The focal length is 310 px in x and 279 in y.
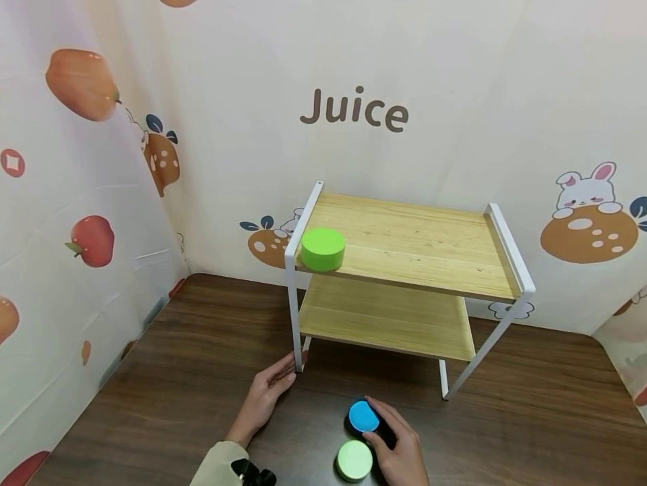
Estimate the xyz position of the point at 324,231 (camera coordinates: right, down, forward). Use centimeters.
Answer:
(0.2, -1.6, 38.3)

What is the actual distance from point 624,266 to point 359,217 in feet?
1.612

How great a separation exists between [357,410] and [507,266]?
0.354 metres

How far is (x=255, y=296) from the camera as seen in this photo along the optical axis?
2.556 ft

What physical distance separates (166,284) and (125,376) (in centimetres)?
21.5

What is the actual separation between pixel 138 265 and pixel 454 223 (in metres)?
0.597

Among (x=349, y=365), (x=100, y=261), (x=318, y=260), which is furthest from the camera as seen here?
(x=349, y=365)

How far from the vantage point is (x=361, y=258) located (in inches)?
16.22

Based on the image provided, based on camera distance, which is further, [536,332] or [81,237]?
[536,332]

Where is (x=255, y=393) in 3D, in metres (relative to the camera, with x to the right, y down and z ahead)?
(-0.110, 0.272, 0.513)

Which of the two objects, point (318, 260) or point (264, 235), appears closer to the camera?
point (318, 260)

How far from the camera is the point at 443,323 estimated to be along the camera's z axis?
534mm

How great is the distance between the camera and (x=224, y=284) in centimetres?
80.4

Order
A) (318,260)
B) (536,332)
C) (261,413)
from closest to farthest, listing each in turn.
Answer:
1. (318,260)
2. (261,413)
3. (536,332)

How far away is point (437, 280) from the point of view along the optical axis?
1.274 ft

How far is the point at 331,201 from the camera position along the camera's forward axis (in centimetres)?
52.2

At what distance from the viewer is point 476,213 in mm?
518

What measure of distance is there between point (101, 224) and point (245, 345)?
363 mm

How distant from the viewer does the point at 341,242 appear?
0.379m

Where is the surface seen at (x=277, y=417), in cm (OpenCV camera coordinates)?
(-7.9, 33.6, 54.5)

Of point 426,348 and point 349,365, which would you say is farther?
point 349,365

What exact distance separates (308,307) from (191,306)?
0.348 m

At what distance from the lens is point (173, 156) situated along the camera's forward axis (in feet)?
2.050
